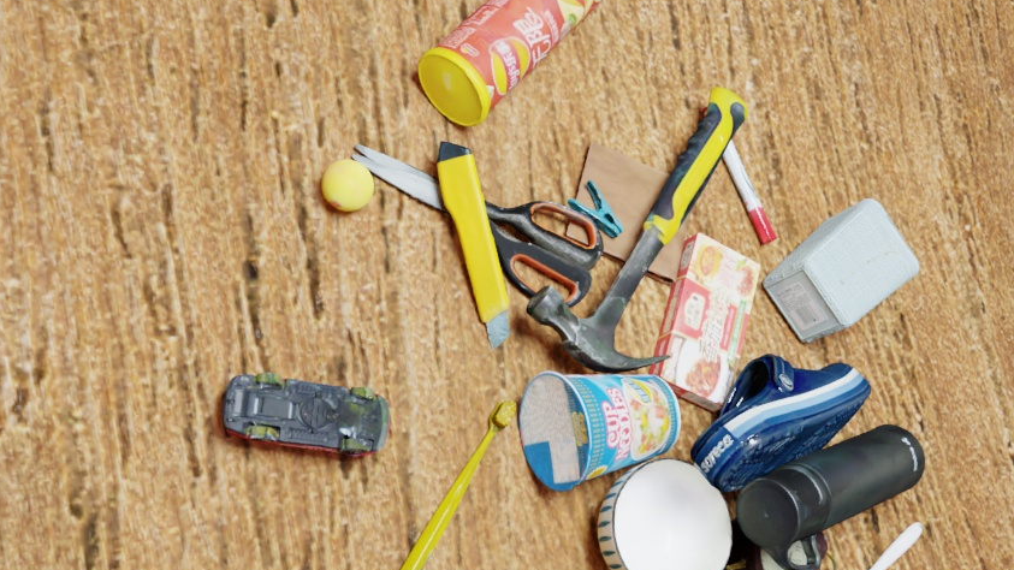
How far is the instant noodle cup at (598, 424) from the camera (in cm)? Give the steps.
Edge pixels: (519, 431), (679, 431)
Real size ≈ 13.3 cm
Apparent size = 679 − 519 = 160 px
Focal length ≈ 1100 px
Distance = focal length × real size ÷ apparent size = 1100 × 13.3 ÷ 160 = 91.4 cm
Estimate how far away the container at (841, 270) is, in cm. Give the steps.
Edge pixels: (782, 315), (899, 230)
Real size ≈ 14.0 cm
Apparent size = √((899 − 782)² + (315 − 230)²) = 145 px
Distance = focal length × real size ÷ apparent size = 1100 × 14.0 ÷ 145 = 106.2 cm
